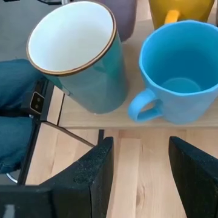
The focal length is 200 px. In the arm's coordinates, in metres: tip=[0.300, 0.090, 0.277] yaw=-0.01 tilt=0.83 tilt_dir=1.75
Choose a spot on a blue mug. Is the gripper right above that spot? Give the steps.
Blue mug: pixel (187, 67)
Where the gripper would land: (162, 187)
Error right in the image ≈ 0.049 m
Error up in the image ≈ 0.136 m
Image right, in the arm's axes = (cos(yaw), sin(yaw)) = (cos(-0.01), sin(-0.01)) = (1.000, -0.010)
Image up, in the arm's axes = (-sin(yaw), cos(yaw)) = (0.010, 1.000)
Move = error right × image right + error up × image up = 0.049 × (1.000, -0.010) + 0.136 × (0.010, 1.000) = (0.050, 0.136) m
New position = tip + move = (0.300, 0.090) + (0.050, 0.136) = (0.350, 0.226) m
Distance to move = √(0.050² + 0.136²) = 0.145 m
Lined up (within 0.02 m)? 0.145 ≥ 0.02, so no
